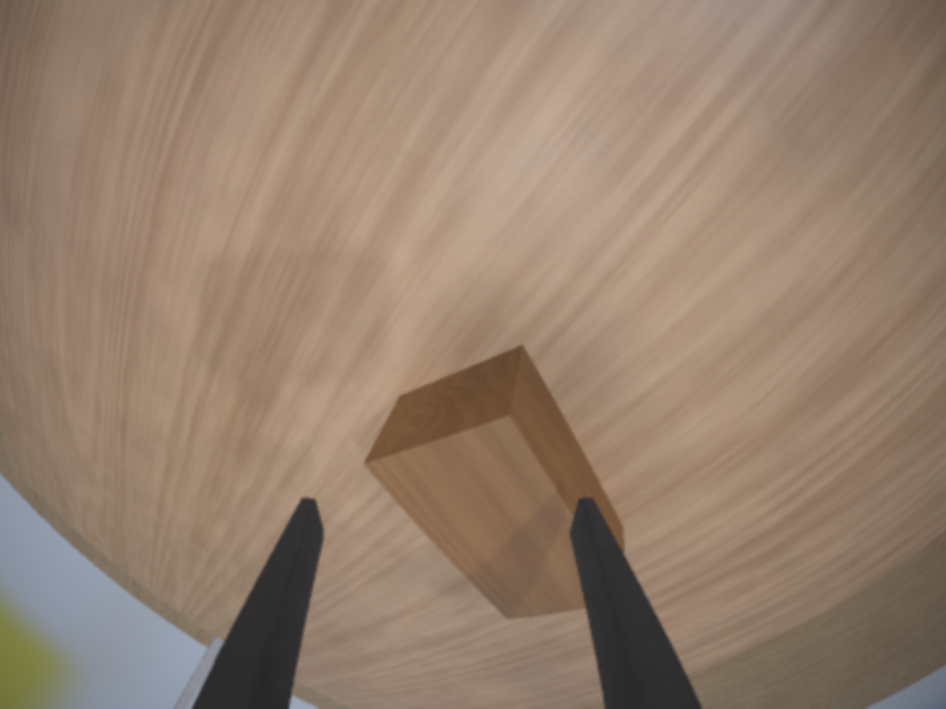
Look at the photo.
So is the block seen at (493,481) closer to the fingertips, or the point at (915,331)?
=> The block seen at (493,481), it's closer.
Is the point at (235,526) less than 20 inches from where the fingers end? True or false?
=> true
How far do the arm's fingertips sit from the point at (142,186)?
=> It measures 6.8 inches.
